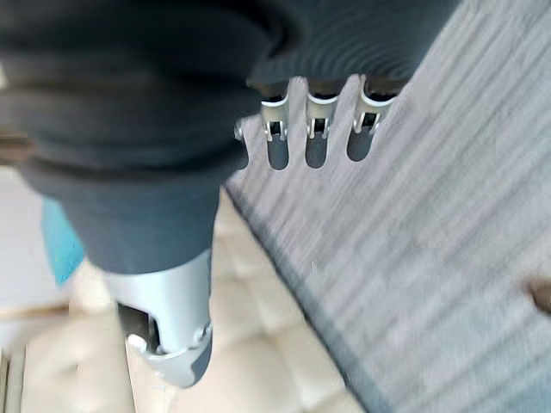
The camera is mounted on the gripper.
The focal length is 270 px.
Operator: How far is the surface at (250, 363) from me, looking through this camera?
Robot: 582 millimetres.
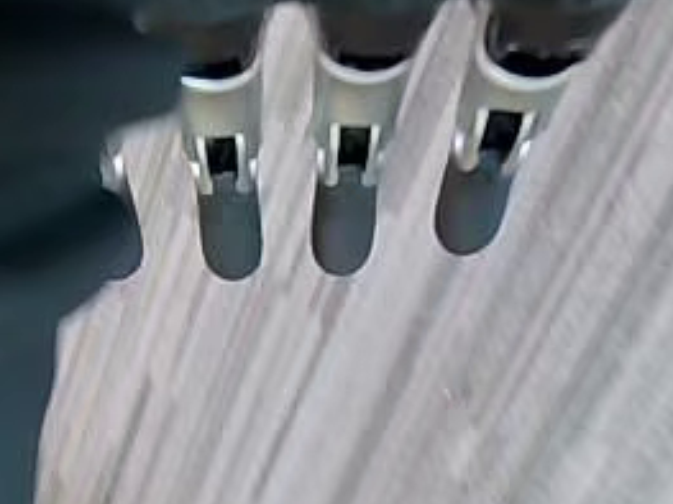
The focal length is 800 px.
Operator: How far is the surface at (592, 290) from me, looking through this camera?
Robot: 704 millimetres.
